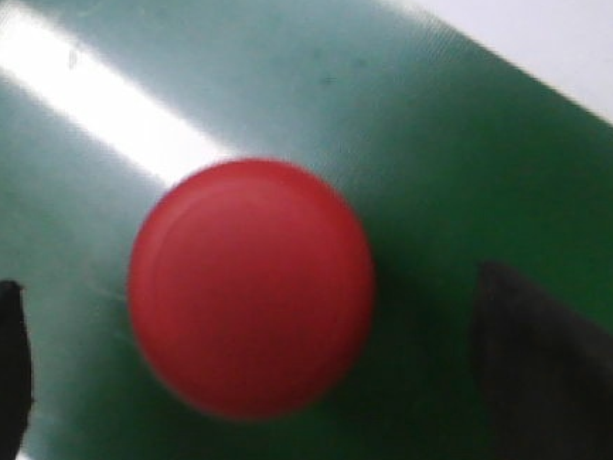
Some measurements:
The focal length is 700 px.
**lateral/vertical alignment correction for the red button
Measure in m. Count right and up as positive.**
[-0.001, 0.007]

